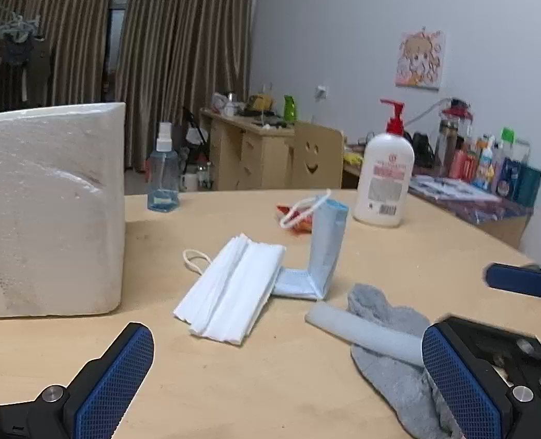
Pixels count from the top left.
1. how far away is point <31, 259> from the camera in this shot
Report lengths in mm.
About 186 millimeters.
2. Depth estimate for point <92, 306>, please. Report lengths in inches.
Estimated at 8.6 inches.
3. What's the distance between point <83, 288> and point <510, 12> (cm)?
Roughly 151.6 centimeters in a straight line.
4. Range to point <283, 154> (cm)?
It's roughly 174.6 centimeters from the lens.
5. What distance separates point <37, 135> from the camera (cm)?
Its depth is about 16.0 centimeters.
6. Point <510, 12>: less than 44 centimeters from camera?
no
